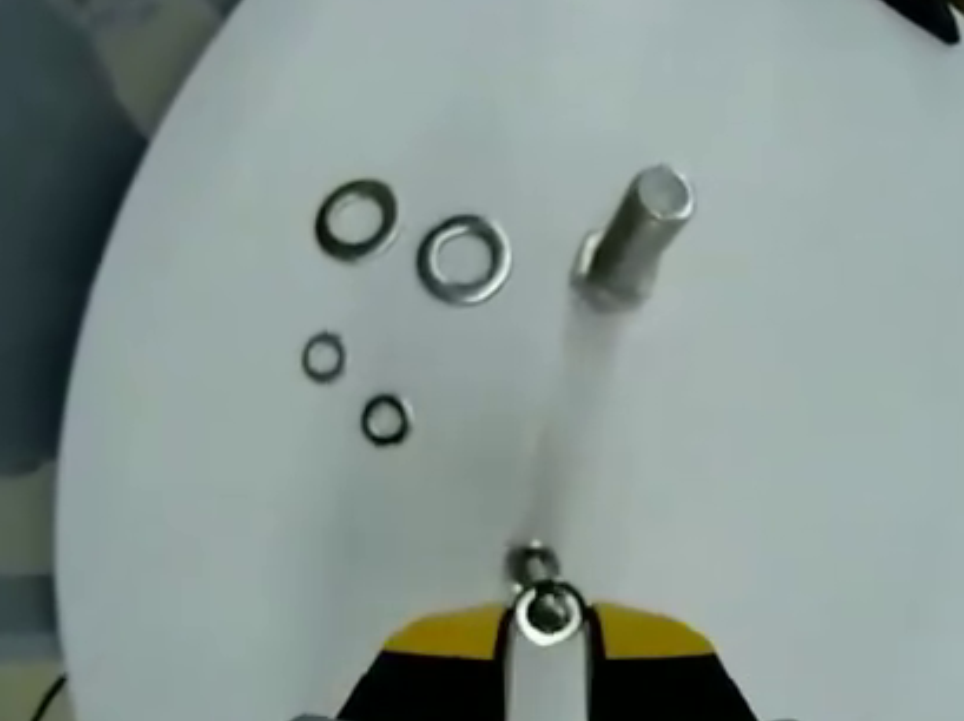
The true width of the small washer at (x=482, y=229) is 3.5 centimeters.
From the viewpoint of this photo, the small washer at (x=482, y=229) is 18.4 centimeters away.
